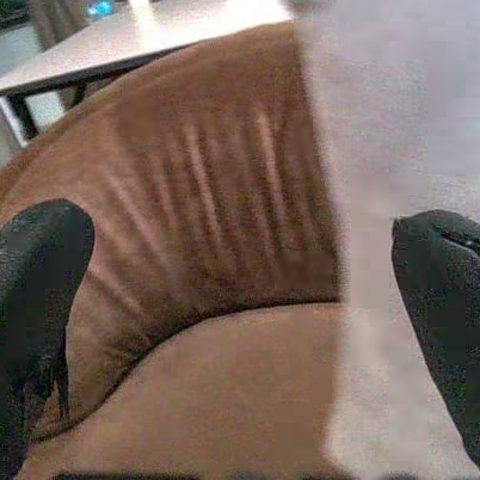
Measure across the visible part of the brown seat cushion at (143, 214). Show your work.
True span ≈ 37.0 cm
Edges: (90, 100), (194, 323)
Span in the image = √((194 - 90)² + (323 - 100)²) = 246 px
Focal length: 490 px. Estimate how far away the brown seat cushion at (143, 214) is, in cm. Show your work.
Depth = focal length × true span / span in the image = 490 × 37.0 / 246 = 73.7 cm
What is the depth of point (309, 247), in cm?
66.8
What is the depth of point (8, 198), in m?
0.639
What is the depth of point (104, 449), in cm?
58.7
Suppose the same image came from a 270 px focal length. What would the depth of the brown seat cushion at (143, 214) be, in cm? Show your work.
Depth = focal length × true span / span in the image = 270 × 37.0 / 246 = 40.6 cm
